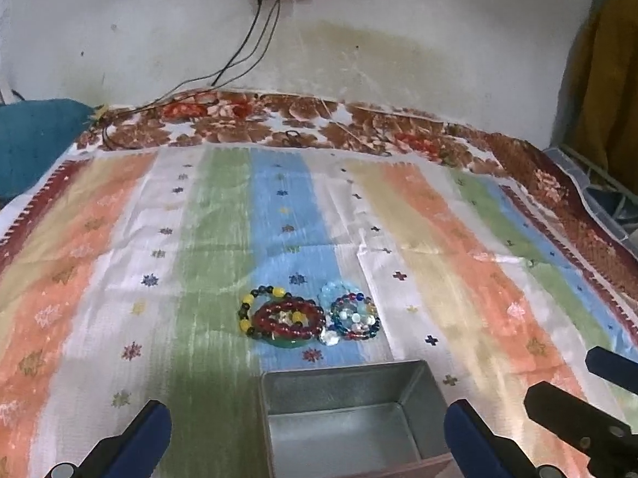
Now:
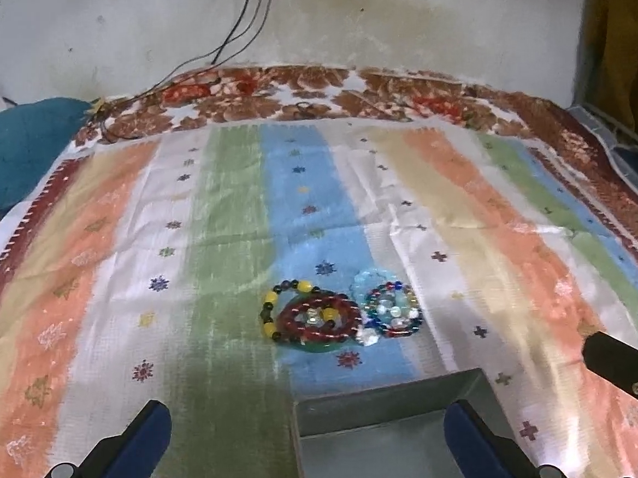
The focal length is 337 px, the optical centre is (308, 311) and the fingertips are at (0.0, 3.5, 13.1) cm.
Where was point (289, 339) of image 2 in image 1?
[262, 334]
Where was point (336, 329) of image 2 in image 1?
[303, 328]
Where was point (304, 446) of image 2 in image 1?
[271, 420]
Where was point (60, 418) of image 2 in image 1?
[51, 387]
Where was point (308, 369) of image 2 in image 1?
[276, 360]
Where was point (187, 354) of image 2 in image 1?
[172, 339]
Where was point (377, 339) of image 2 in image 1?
[337, 340]
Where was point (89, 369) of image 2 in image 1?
[83, 347]
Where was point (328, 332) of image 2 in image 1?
[296, 330]
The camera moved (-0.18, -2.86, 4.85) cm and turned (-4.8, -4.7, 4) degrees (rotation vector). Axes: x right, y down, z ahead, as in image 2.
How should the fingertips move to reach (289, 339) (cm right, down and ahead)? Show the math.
Same point in image 1: (262, 334)
Lens distortion: small
Without the rotation = (262, 334) rotated by (4.8, 4.7, -4) degrees = (291, 308)
Shift in y = 308 − 339 = -31 px
Pixels from centre = 308 − 311 = -3 px
Depth = (focal length × move down − pixels from centre × move ahead) ÷ shift = (337 × (-2.86) − (-3) × 4.85) ÷ (-31) = (-963.82 − (-14.55)) ÷ (-31) = -949.27 ÷ (-31) = 30.6 cm
Right of the camera = (x − centre x) × depth ÷ focal length = (289 − 308) × 30.6 ÷ 337 = -1.7 cm
Down from the camera = (y − centre y) × depth ÷ focal length = (339 − 311) × 30.6 ÷ 337 = 2.5 cm
From the fingertips = (right, down, depth) − fingertips = (-1.7, 2.5, 30.6) − (0.0, 3.5, 13.1) = (-1.7, -1.0, 17.5) cm
Would closing now pinch that exact spot? no
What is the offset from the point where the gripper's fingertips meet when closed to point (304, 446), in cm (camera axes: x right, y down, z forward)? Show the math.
Same point in image 1: (271, 420)
Lens distortion: small
Without the rotation = (271, 420) rotated by (4.8, 4.7, -4) degrees = (306, 390)
Shift in y = 390 − 446 = -56 px
Pixels from centre = 390 − 311 = 79 px
Depth = (focal length × move down − pixels from centre × move ahead) ÷ shift = (337 × (-2.86) − 79 × 4.85) ÷ (-56) = (-963.82 − 383.15) ÷ (-56) = -1346.97 ÷ (-56) = 24.1 cm
Right of the camera ≈ -0.3 cm
Down from the camera ≈ 10.2 cm
From the fingertips = (right, down, depth) − fingertips = (-0.3, 10.2, 24.1) − (0.0, 3.5, 13.1) = (-0.3, 6.7, 11.0) cm
Would closing now pinch that exact spot? no
